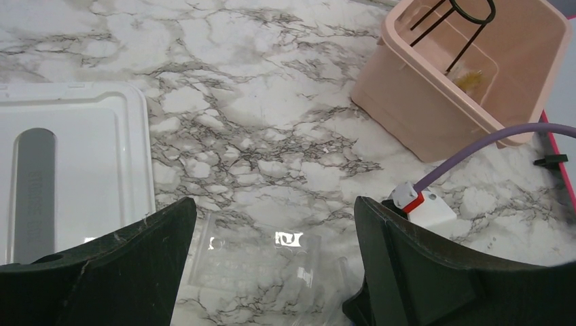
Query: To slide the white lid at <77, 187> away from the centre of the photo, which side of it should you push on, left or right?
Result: right
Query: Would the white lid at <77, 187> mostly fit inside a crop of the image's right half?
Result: no
